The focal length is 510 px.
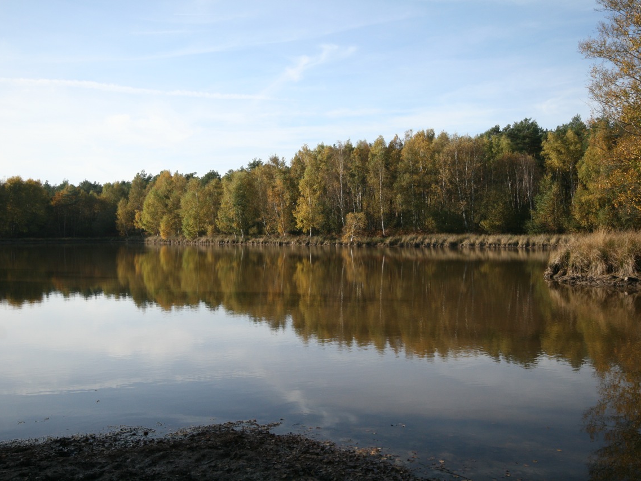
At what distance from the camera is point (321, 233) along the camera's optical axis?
5967 cm

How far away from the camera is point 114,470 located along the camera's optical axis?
4756 mm

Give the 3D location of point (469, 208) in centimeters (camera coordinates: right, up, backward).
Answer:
(1575, 333, -5398)

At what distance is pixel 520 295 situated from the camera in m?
17.8

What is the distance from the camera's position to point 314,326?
12711mm

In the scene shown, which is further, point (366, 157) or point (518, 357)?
point (366, 157)

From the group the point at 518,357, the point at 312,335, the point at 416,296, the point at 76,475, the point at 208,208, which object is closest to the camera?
the point at 76,475

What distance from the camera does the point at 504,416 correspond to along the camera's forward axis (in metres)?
6.75

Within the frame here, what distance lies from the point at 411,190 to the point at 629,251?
36.5 m

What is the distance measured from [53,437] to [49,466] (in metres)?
1.24

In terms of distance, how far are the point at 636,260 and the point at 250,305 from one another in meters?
14.7

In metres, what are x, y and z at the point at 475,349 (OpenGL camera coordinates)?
(3.14, -2.21, -10.38)

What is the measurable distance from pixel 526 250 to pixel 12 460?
1658 inches

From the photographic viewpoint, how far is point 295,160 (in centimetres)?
6495

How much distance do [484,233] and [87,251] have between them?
40540 mm

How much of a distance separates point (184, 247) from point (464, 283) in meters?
44.6

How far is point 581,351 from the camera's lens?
33.6 feet

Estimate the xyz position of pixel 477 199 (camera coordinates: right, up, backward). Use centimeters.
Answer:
(1659, 436, -5419)

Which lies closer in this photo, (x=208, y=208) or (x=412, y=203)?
(x=412, y=203)

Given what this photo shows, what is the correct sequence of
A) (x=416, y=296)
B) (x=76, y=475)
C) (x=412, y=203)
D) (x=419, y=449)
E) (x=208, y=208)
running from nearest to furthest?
(x=76, y=475), (x=419, y=449), (x=416, y=296), (x=412, y=203), (x=208, y=208)

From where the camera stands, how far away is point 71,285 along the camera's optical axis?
72.4 ft

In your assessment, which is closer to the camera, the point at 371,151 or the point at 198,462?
the point at 198,462

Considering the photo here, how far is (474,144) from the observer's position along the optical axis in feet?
177
